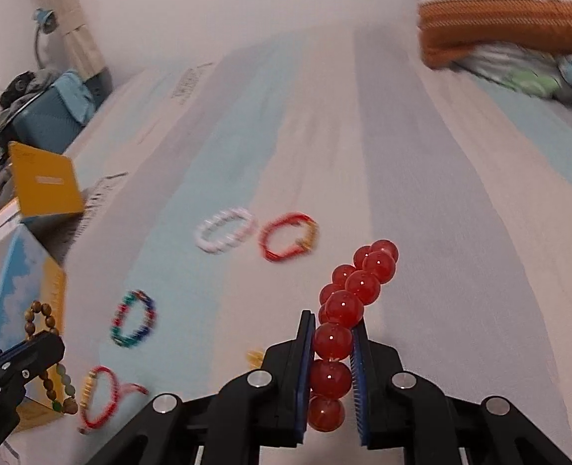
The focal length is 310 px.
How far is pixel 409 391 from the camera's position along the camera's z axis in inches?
2.56

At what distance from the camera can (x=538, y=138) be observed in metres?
0.37

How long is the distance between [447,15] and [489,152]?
416mm

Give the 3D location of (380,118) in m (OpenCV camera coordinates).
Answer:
(0.160, -0.203, 0.495)

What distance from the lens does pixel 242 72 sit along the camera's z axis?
2.699 feet

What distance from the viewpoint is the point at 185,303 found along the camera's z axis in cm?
30.5

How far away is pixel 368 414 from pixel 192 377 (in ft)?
0.75

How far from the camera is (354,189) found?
0.37 m

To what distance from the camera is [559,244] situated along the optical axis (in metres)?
0.23

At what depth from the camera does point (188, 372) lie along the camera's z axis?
25.0 centimetres

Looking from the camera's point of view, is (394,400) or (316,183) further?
(316,183)

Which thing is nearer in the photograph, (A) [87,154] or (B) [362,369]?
(B) [362,369]

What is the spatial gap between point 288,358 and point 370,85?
656mm

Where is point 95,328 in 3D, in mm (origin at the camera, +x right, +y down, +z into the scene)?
(-239, 111, 310)

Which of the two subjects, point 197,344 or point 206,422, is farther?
point 197,344

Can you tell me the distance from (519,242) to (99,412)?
476 mm

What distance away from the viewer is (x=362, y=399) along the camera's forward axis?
68 mm
